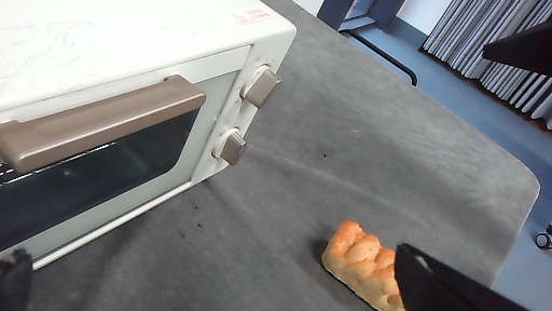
Where is the golden-brown bread at (363, 267) relative to my fingertips, in my own frame?
[A] 14.3 cm right, 20.8 cm up, 29.8 cm forward
[B] 14.3 cm left, 20.8 cm up, 29.8 cm forward
[C] 14.3 cm right, 20.8 cm down, 29.8 cm forward
[D] 14.3 cm left, 20.8 cm down, 29.8 cm forward
-> [C] 14.3 cm right, 20.8 cm down, 29.8 cm forward
